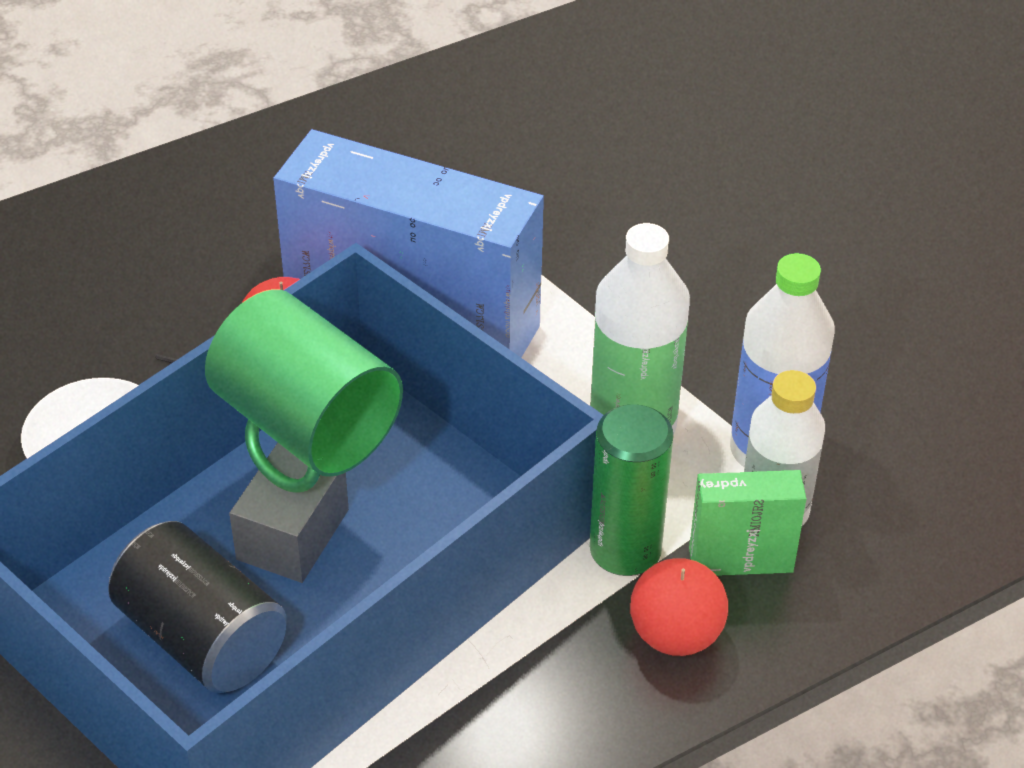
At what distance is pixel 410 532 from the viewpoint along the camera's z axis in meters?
1.462

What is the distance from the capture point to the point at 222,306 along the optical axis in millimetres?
1629

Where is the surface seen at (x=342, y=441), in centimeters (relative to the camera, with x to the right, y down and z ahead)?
(-12.1, 4.1, 141.1)

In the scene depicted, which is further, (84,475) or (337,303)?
(337,303)

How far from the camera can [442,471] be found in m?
1.503

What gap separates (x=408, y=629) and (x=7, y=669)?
0.950 feet

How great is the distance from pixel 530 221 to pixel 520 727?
388 mm

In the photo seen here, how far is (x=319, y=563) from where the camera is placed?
1441 mm

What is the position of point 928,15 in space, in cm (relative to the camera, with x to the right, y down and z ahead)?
(40.3, -35.6, 191.4)

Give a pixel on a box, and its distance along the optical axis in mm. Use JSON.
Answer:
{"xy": [747, 521], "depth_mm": 1397}

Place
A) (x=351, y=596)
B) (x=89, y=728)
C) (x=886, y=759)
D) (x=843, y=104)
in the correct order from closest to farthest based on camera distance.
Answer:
1. (x=89, y=728)
2. (x=351, y=596)
3. (x=843, y=104)
4. (x=886, y=759)

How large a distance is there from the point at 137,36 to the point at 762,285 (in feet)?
6.133

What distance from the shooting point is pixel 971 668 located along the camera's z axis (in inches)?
94.51

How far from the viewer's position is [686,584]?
1356 mm

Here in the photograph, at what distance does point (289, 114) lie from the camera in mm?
1802

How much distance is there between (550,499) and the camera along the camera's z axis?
1.381 m

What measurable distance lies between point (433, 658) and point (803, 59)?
30.35 inches

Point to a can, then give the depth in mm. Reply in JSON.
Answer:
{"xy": [630, 489], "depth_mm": 1364}
